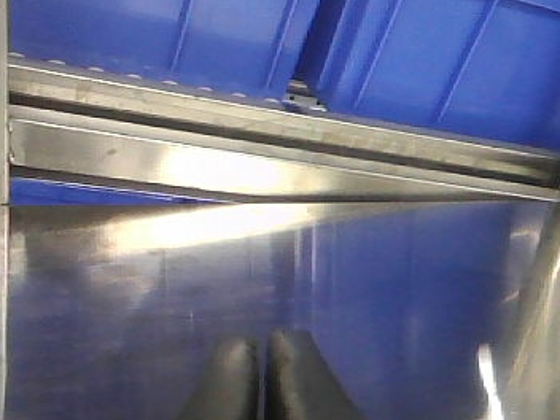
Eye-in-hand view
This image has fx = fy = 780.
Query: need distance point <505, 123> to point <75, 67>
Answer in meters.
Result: Around 0.455 metres
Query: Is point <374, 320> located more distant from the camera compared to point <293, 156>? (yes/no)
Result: No
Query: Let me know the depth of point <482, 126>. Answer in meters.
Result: Around 0.853 metres
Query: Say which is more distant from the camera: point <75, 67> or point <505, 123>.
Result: Point <505, 123>
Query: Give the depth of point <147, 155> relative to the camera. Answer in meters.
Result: Around 0.651 metres
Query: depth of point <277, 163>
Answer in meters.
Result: Around 0.693 metres
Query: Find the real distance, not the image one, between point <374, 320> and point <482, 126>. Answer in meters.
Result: Around 0.366 metres
